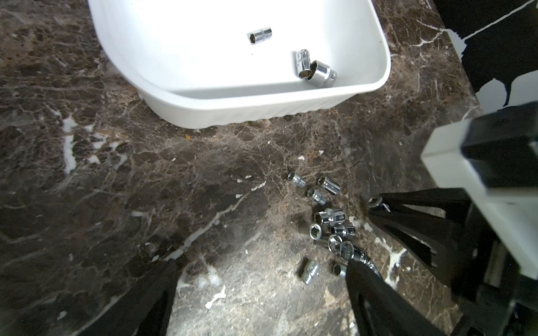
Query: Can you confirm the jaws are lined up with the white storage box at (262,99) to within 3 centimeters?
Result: no
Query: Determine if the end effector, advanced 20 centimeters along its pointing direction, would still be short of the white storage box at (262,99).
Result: no
